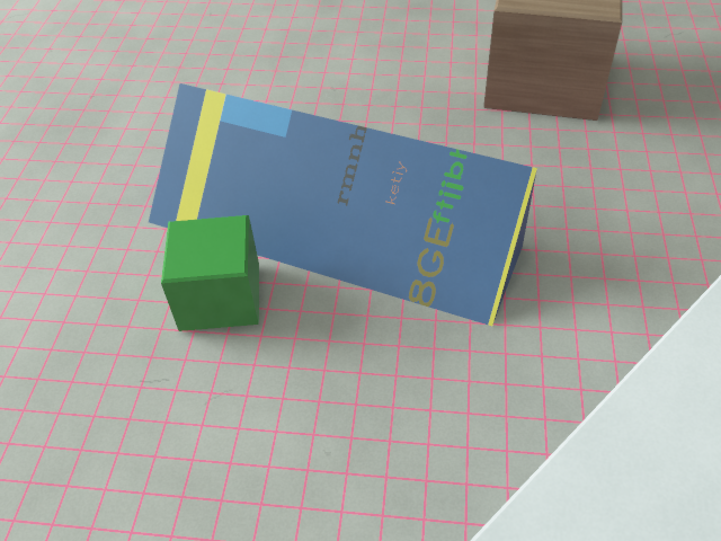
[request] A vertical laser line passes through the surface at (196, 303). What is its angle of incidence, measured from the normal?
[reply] ~90°
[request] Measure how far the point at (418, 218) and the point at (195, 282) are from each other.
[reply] ~0.08 metres
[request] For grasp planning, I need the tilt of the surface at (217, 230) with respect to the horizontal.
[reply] ~0°
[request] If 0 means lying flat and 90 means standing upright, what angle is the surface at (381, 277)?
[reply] ~45°
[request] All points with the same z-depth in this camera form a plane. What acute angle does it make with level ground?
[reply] ~41°
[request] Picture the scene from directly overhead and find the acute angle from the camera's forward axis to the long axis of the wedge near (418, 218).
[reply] ~65°
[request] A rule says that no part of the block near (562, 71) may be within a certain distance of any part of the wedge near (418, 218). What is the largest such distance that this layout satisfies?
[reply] ~0.07 metres
